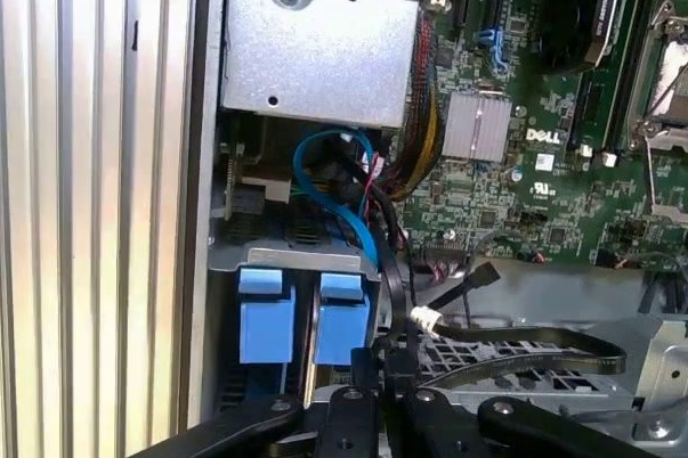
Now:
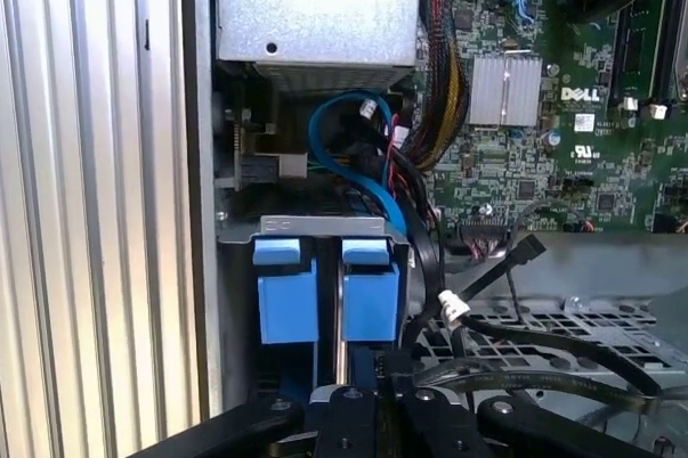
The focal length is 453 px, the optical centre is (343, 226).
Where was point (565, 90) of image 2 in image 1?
[530, 131]
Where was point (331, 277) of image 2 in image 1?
[307, 303]
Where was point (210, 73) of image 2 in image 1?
[214, 118]
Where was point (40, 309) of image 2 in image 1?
[4, 300]
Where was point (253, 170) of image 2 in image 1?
[243, 200]
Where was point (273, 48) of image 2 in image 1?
[274, 101]
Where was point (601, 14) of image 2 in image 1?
[567, 72]
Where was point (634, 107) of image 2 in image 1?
[589, 154]
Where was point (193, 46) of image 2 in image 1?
[200, 93]
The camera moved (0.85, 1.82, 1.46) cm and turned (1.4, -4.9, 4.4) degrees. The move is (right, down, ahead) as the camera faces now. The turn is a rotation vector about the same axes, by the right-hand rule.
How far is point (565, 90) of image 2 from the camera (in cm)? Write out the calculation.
In image 1: (530, 131)
Lens distortion: small
With the camera's turn undone = (530, 131) rotated by (-1.4, 4.9, -4.4) degrees = (568, 123)
Disparity in y = 123 - 90 = 33 px
Pixels from centre = 123 - 226 = -103 px
Depth = (focal length * move down - pixels from centre * move ahead) / disparity = (453 * 1.82 - (-103) * 1.46) / 33 = (824.46 - (-150.38)) / 33 = 974.84 / 33 = 29.5 cm
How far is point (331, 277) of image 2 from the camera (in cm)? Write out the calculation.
In image 1: (307, 303)
Lens distortion: small
With the camera's turn undone = (307, 303) rotated by (-1.4, 4.9, -4.4) degrees = (352, 315)
Disparity in y = 315 - 277 = 38 px
Pixels from centre = 315 - 226 = 89 px
Depth = (focal length * move down - pixels from centre * move ahead) / disparity = (453 * 1.82 - 89 * 1.46) / 38 = (824.46 - 129.94) / 38 = 694.52 / 38 = 18.3 cm
